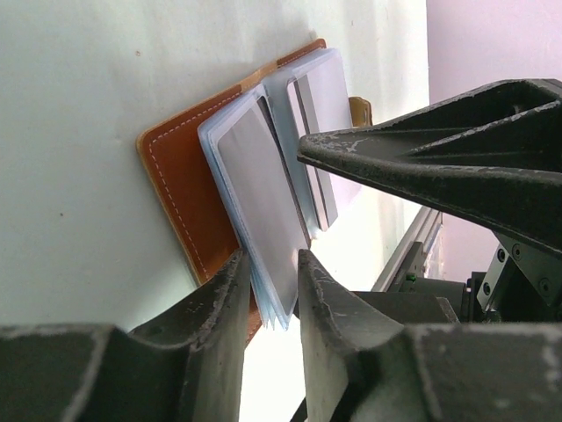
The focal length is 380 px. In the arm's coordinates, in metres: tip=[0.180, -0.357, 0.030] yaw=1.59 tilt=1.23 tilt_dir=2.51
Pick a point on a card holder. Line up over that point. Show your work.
Card holder: pixel (174, 176)
Going straight down, the gripper lands at: (223, 253)
Gap right in the image ≈ -0.031 m
Gap up in the image ≈ 0.032 m
Image right, in the arm's axes = (cos(yaw), sin(yaw)) = (cos(1.59), sin(1.59)) = (-0.019, 1.000)
Image up, in the arm's axes = (-sin(yaw), cos(yaw)) = (-1.000, -0.019)
Move = gap right × image right + gap up × image up = -0.031 × (-0.019, 1.000) + 0.032 × (-1.000, -0.019) = (-0.031, -0.032) m
New position = tip + move = (0.180, -0.357) + (-0.031, -0.032) = (0.149, -0.389) m
Distance to move = √((-0.031)² + (-0.032)²) = 0.045 m
Already lined up (within 0.02 m)? 0.045 ≥ 0.02, so no
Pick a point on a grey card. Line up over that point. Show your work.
Grey card: pixel (262, 193)
Going straight down, the gripper lands at: (223, 253)
Gap right in the image ≈ 0.010 m
Gap up in the image ≈ 0.026 m
Image right, in the arm's axes = (cos(yaw), sin(yaw)) = (cos(1.59), sin(1.59)) = (-0.019, 1.000)
Image up, in the arm's axes = (-sin(yaw), cos(yaw)) = (-1.000, -0.019)
Move = gap right × image right + gap up × image up = 0.010 × (-0.019, 1.000) + 0.026 × (-1.000, -0.019) = (-0.026, 0.010) m
New position = tip + move = (0.180, -0.357) + (-0.026, 0.010) = (0.154, -0.347) m
Distance to move = √((-0.026)² + 0.010²) = 0.028 m
Already lined up (within 0.02 m)? 0.028 ≥ 0.02, so no
